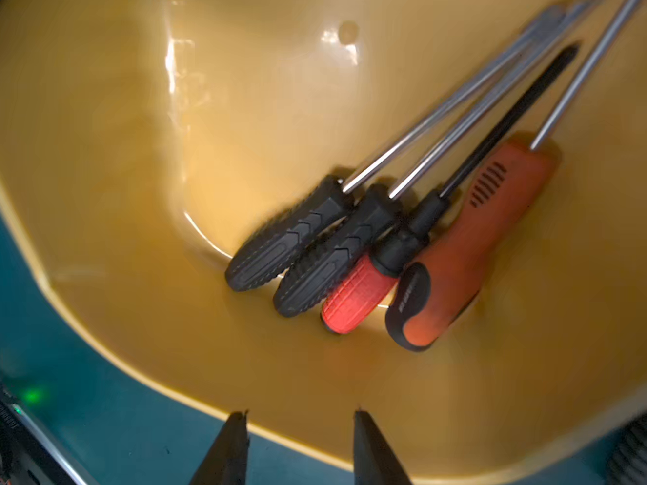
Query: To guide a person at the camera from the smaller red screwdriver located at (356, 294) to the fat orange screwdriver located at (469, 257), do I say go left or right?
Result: Right.
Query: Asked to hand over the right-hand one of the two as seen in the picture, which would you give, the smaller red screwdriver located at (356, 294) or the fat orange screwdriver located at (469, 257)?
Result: The fat orange screwdriver.
